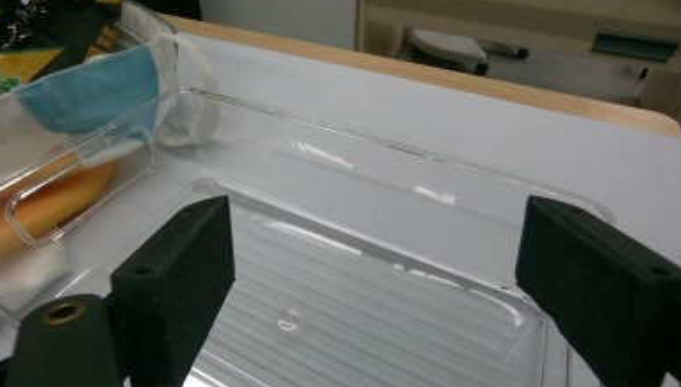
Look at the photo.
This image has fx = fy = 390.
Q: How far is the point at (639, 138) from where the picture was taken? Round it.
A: 36 cm.
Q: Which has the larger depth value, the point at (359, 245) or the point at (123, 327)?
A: The point at (359, 245).
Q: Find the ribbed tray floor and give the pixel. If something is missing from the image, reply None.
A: (366, 307)
